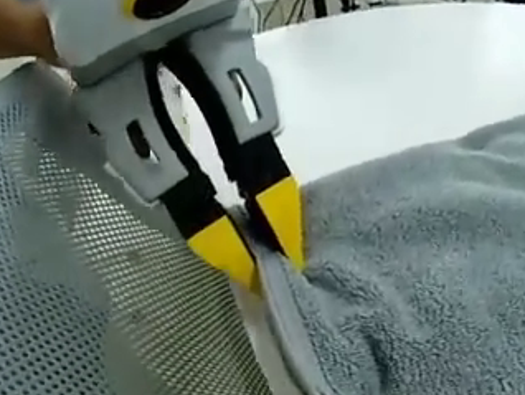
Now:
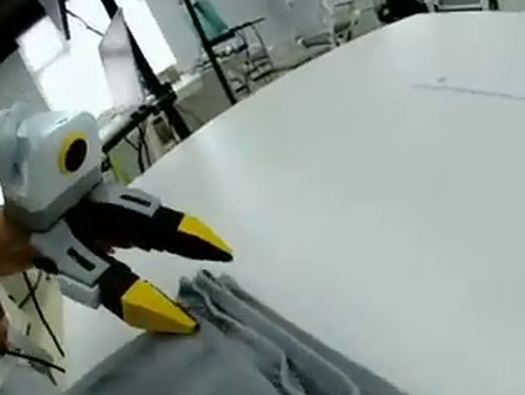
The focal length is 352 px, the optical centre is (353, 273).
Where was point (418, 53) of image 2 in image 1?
out of view
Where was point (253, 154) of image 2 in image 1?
[451, 45]
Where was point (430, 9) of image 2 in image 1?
out of view
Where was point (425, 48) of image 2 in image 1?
out of view
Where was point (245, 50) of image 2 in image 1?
out of view
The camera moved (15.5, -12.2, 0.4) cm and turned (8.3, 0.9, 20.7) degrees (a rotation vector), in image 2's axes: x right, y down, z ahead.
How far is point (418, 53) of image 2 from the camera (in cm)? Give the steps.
Match in image 1: out of view, so can't triangulate
Depth ≈ 55.5 cm
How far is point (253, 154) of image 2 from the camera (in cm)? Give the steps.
Match in image 1: (451, 45)
Lens distortion: too large to triangulate
Depth ≈ 44.4 cm
